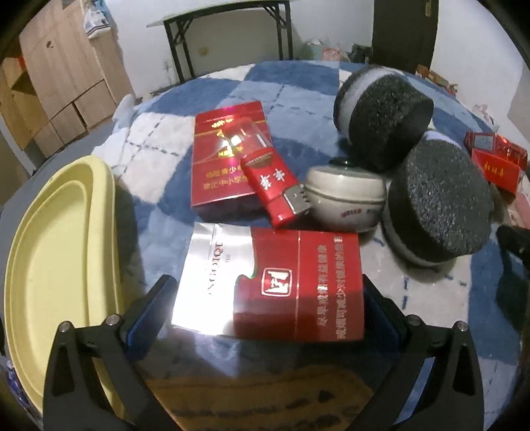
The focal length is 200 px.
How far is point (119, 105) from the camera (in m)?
0.196
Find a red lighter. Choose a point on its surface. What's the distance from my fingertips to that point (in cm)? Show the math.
Where the fingertips would meet: at (262, 270), depth: about 13.1 cm
Red lighter: at (278, 190), depth: about 10.2 cm
Ahead = object depth - fingertip depth = 10.2 - 13.1 = -2.9 cm
Right of the fingertips: about 0.8 cm
Down from the fingertips: about -4.8 cm
Straight-line distance = sqrt(ahead^2 + right^2 + down^2) = sqrt((-2.9)^2 + 0.8^2 + (-4.8)^2) = 5.7 cm
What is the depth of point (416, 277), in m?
0.096
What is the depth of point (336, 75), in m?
0.218
